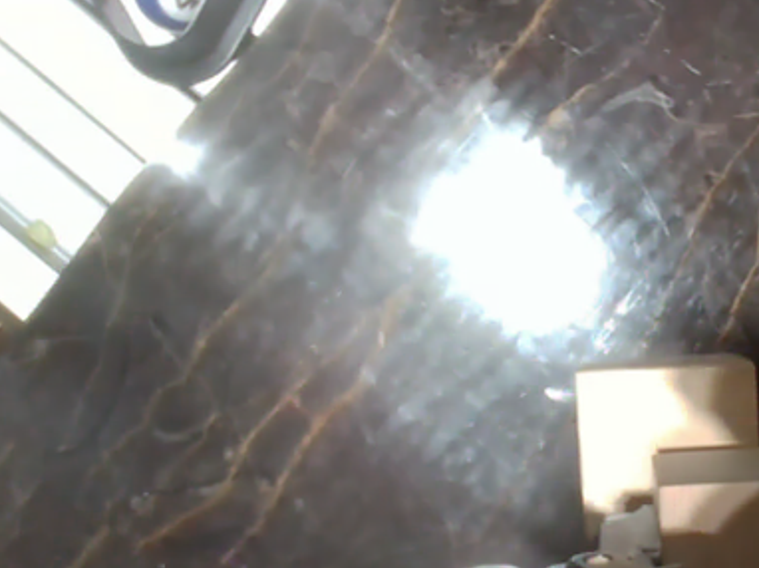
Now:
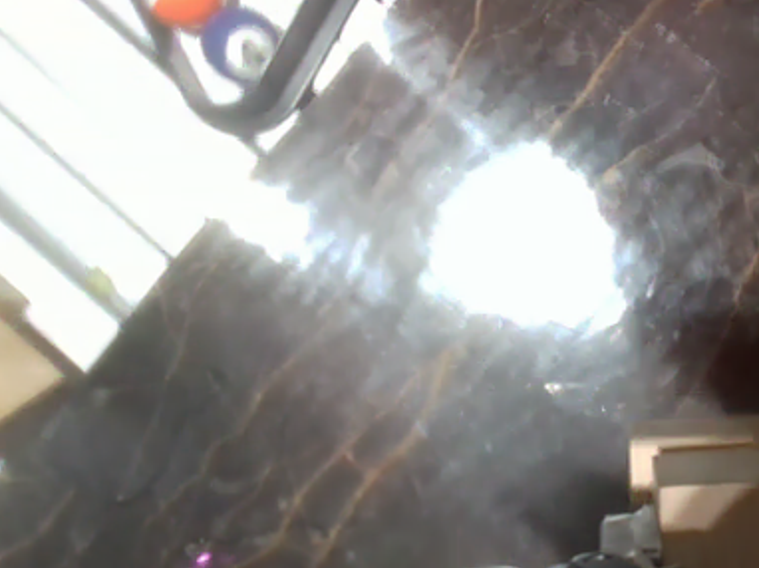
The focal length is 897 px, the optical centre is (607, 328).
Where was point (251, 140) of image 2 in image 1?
[188, 87]
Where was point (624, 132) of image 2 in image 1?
[570, 71]
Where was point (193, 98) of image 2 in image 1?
[129, 46]
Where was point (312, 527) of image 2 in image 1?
[260, 475]
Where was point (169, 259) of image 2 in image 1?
[107, 205]
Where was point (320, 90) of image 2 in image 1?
[258, 35]
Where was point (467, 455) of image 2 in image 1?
[416, 402]
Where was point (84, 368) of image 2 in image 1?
[23, 317]
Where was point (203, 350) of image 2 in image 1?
[144, 299]
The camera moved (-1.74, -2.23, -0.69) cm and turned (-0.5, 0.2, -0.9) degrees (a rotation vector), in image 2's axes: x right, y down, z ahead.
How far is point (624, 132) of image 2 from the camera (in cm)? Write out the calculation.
Match in image 1: (570, 71)
Lens distortion: small
Corrected for the turn = (570, 71) rotated by (0.5, -0.2, 0.9) degrees = (571, 62)
Disparity in y = 62 − 132 = -70 px
Pixels from centre = 62 − 328 = -266 px
Depth = (focal length × move down − pixels from centre × move ahead) ÷ disparity = (897 × (-2.23) − (-266) × (-0.69)) ÷ (-70) = (-2000.31 − 183.54) ÷ (-70) = -2183.85 ÷ (-70) = 31.2 cm
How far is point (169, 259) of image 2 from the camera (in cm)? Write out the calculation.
Match in image 1: (107, 205)
Lens distortion: small
Corrected for the turn = (107, 205) rotated by (0.5, -0.2, 0.9) degrees = (104, 189)
Disparity in y = 189 − 259 = -70 px
Pixels from centre = 189 − 328 = -139 px
Depth = (focal length × move down − pixels from centre × move ahead) ÷ disparity = (897 × (-2.23) − (-139) × (-0.69)) ÷ (-70) = (-2000.31 − 95.91) ÷ (-70) = -2096.22 ÷ (-70) = 29.9 cm
